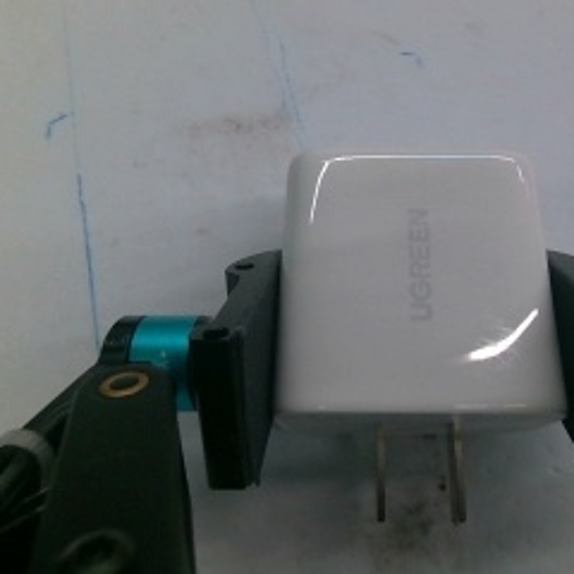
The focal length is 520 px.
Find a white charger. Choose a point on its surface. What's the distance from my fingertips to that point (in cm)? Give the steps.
Where the fingertips would meet: at (408, 321), depth ≈ 11.4 cm
White charger: at (417, 333), depth ≈ 7.6 cm
Forward = object depth − fingertip depth = 7.6 − 11.4 = -3.8 cm
Right of the fingertips ≈ -0.2 cm
Down from the fingertips ≈ -0.1 cm
Straight-line distance = √(forward² + right² + down²) = √((-3.8)² + (-0.2)² + (-0.1)²) = 3.8 cm
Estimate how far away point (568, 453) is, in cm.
10.3
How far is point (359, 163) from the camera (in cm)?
8.8
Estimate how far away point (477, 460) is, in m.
0.102
